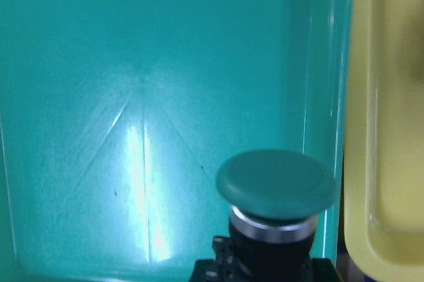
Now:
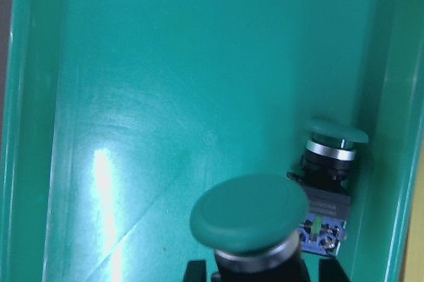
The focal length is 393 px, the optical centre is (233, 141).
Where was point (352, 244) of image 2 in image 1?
hidden
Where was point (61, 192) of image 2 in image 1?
[14, 146]
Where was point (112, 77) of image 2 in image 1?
[41, 27]
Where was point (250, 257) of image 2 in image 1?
moved
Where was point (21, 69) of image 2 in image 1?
out of view
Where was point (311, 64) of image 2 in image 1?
out of view
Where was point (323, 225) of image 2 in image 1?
hidden
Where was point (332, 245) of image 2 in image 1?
hidden
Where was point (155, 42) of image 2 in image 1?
out of view
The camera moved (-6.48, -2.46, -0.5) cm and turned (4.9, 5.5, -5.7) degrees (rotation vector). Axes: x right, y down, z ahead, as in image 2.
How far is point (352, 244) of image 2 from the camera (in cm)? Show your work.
In image 1: hidden, so can't triangulate
Depth ≈ 25.8 cm
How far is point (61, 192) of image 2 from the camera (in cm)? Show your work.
In image 1: (14, 146)
Lens distortion: small
With the camera's turn undone = (14, 146) rotated by (-4.9, -5.5, 5.7) degrees = (-40, 156)
Disparity in x = -40 − 61 = -101 px
Pixels from centre = -40 − 233 = -273 px
Depth = (focal length × move right − pixels from centre × move ahead) / disparity = (393 × (-6.48) − (-273) × (-0.5)) / (-101) = (-2546.64 − 136.5) / (-101) = -2683.14 / (-101) = 26.6 cm
